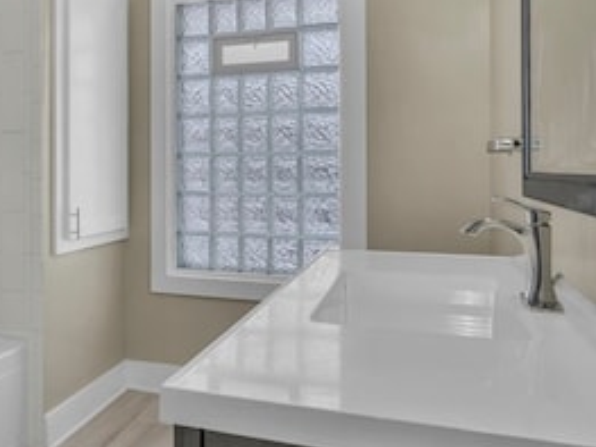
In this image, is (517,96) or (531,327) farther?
(517,96)

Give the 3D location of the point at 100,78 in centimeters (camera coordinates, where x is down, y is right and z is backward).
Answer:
(-68, -93, -247)

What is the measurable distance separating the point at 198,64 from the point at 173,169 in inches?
20.9

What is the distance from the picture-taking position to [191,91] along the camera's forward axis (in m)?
2.73

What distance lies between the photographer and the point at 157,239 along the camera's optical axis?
2.78 meters

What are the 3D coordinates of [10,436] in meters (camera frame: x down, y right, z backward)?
(0.82, -1.14, -2.14)

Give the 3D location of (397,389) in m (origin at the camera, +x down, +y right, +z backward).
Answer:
(0.20, 0.11, -0.76)

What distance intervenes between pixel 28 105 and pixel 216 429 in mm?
1848

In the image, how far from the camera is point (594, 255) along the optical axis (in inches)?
48.4

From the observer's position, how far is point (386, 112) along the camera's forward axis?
8.37 ft

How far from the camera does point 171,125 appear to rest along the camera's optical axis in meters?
2.70

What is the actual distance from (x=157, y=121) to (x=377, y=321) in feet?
5.62

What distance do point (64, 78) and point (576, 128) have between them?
72.8 inches

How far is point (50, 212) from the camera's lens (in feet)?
7.18

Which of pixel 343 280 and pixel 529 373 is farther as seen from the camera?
pixel 343 280

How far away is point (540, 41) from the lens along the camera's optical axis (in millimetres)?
1446

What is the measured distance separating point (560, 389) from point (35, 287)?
6.45 ft

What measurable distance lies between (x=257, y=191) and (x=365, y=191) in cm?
51

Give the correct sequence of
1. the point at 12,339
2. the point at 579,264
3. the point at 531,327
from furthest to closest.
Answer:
the point at 12,339 > the point at 579,264 > the point at 531,327

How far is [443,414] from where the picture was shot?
69cm

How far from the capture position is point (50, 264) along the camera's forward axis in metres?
2.23

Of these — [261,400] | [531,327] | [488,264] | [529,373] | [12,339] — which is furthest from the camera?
[12,339]

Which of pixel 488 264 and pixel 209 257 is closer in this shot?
pixel 488 264
